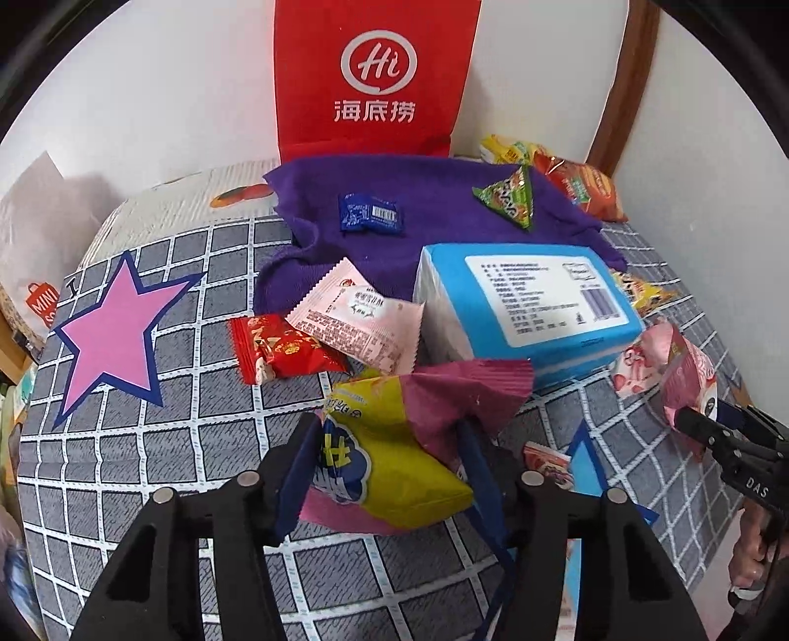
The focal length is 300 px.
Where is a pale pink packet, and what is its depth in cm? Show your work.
Position in the image: (343, 312)
Opposite edges: (312, 288), (418, 343)
Size in the image = sqrt((418 - 312)^2 + (343 - 288)^2) = 119 px
Physical size ≈ 6.9 cm
Depth = focal length * physical size / size in the image = 300 * 6.9 / 119 = 17.4 cm
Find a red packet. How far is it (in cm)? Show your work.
Position in the image: (272, 350)
Opposite edges: (284, 320), (293, 376)
Size in the image = sqrt((293 - 284)^2 + (376 - 320)^2) = 57 px
Physical size ≈ 3.3 cm
Depth = focal length * physical size / size in the image = 300 * 3.3 / 57 = 17.4 cm
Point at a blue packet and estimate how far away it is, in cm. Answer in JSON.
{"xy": [360, 210], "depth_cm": 24.7}
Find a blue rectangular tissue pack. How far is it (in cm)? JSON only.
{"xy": [552, 305], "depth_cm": 15.5}
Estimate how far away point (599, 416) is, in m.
0.181
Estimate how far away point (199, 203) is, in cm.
28.8
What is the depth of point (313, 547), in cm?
12.3
